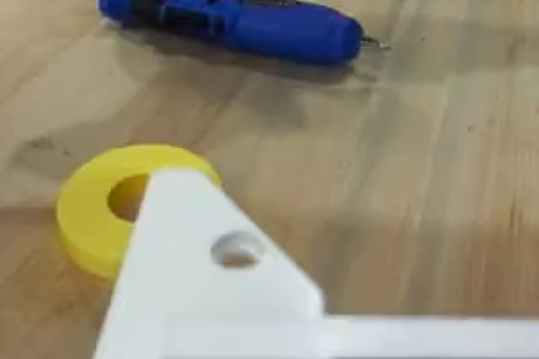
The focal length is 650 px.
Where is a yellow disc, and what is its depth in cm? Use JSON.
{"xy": [120, 200], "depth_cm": 36.4}
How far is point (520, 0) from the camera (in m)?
0.627
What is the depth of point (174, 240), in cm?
13.2
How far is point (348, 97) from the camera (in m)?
0.474
